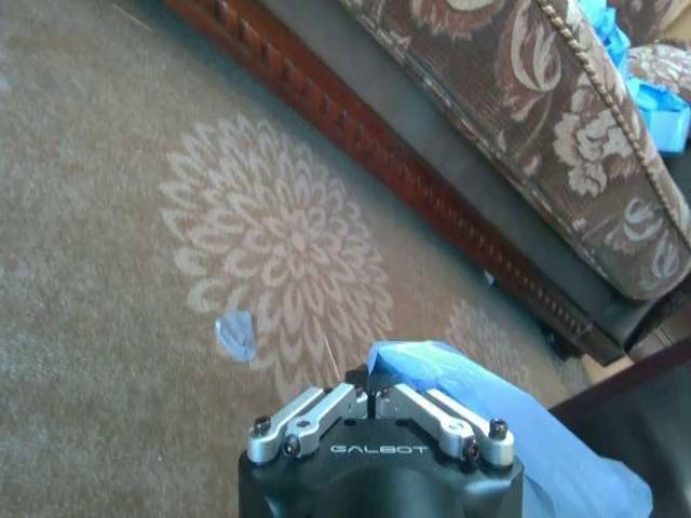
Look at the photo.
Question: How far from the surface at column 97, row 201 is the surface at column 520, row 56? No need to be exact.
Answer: ~604 millimeters

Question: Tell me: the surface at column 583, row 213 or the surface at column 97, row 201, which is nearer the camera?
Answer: the surface at column 97, row 201

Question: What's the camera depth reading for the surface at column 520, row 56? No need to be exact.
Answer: ~537 millimeters

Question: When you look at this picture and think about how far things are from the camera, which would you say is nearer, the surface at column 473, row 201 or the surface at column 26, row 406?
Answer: the surface at column 26, row 406

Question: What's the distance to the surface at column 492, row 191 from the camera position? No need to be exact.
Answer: ~786 millimeters

